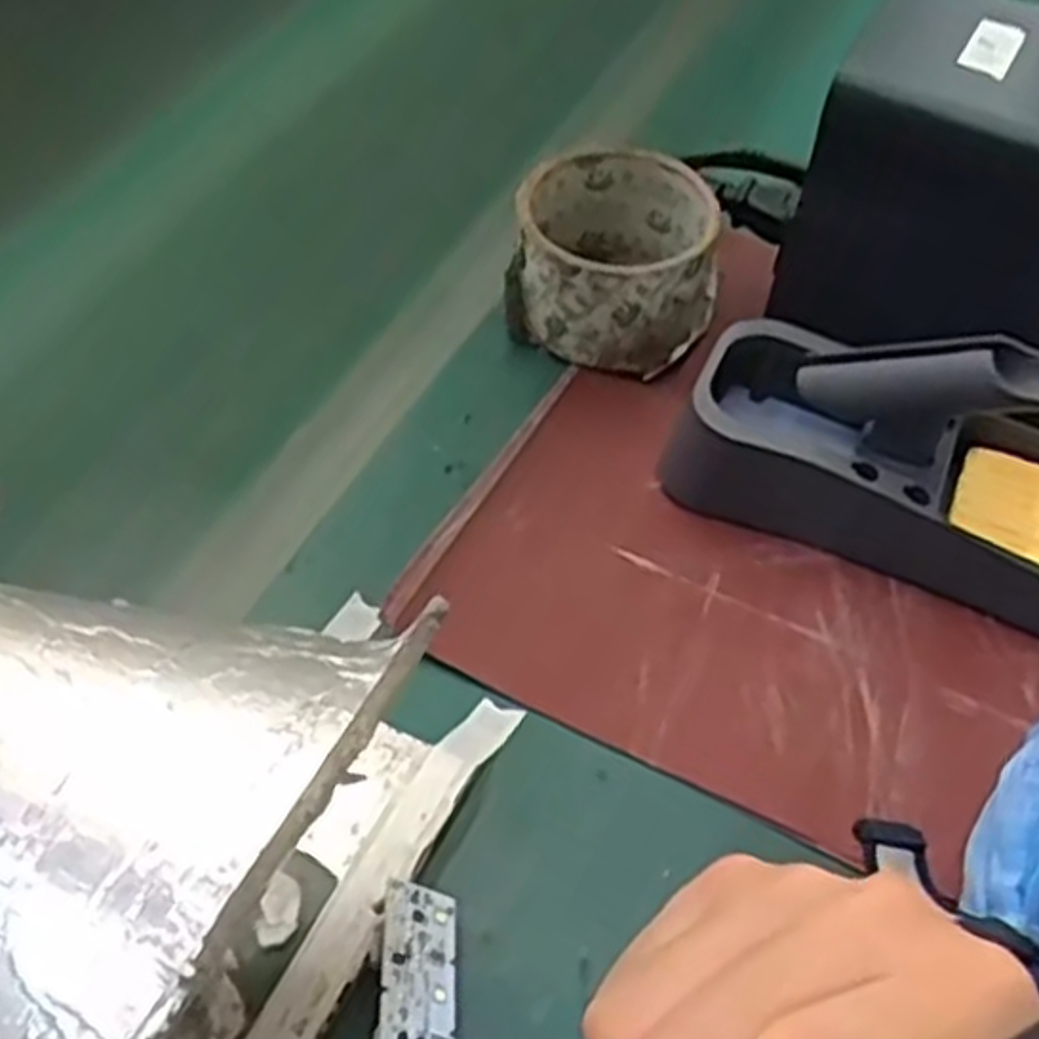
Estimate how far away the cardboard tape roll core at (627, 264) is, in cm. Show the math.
Opposite edges: (615, 148), (615, 374)
True span ~ 9.6 cm
Span in pixels = 374 - 148 = 226 px
Focal length ~ 1210 px
Distance from the camera = focal length * true span / span in pixels = 1210 * 9.6 / 226 = 51.4 cm
